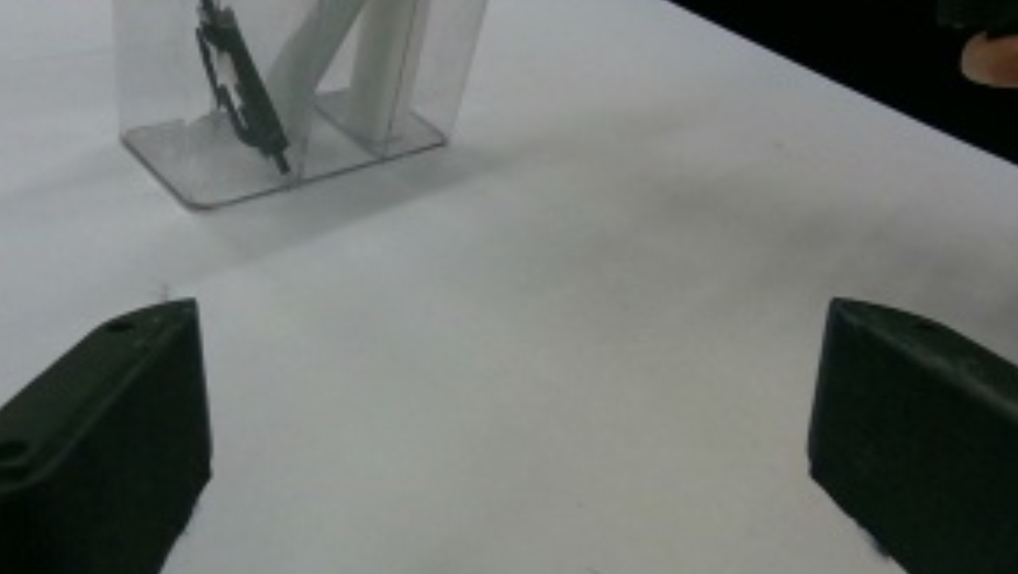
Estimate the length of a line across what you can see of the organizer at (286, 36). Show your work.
True size ≈ 13.1 cm
Edge pixels: (117, 36), (477, 36)
Size in pixels = 477 - 117 = 360 px
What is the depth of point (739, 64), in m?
0.517
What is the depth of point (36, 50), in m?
0.321
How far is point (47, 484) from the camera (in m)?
0.063
